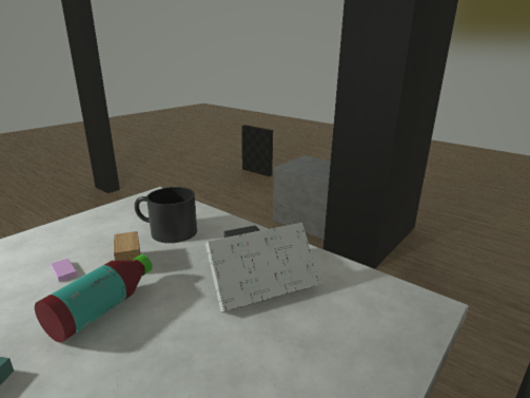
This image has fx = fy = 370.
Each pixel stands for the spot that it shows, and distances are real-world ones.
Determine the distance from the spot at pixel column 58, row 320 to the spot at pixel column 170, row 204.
27.3 cm
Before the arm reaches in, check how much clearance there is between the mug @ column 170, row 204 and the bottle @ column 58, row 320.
10.7 cm
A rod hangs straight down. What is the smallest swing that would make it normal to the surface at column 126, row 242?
0°
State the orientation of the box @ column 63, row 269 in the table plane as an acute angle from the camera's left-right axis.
50°
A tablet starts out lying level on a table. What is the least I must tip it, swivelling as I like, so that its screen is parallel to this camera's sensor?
67°
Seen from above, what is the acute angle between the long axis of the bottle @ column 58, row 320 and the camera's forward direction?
30°
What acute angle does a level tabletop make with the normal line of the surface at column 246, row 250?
41°
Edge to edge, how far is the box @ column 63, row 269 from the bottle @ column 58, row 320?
7.3 cm
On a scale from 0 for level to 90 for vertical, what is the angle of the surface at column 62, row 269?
1°
